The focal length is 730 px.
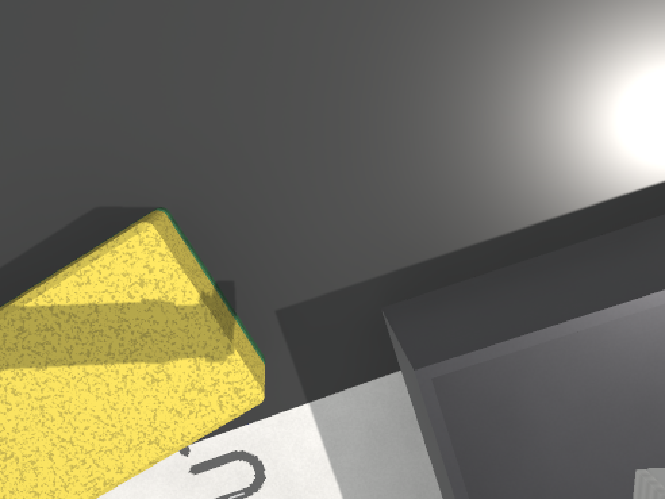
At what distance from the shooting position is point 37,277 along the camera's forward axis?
0.22m

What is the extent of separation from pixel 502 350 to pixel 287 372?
0.08m

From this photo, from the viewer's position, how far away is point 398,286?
22.8 cm

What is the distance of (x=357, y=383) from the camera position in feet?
0.77

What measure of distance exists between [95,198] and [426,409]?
11.5cm

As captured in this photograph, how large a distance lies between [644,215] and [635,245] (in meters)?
0.02

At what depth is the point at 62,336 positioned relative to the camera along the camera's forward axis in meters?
0.19

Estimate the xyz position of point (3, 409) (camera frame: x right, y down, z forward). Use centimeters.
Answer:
(-9.1, 4.4, 19.3)

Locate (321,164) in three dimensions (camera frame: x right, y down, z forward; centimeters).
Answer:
(-0.4, -2.5, 21.9)

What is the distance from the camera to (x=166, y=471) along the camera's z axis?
0.23 metres

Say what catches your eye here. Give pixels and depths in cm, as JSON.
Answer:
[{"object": "sponge", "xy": [80, 382], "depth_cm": 19.3}]

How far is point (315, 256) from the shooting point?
224mm

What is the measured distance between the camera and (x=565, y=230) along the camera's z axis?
0.23 m

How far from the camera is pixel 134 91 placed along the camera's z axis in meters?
0.21

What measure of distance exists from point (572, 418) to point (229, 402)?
113 mm
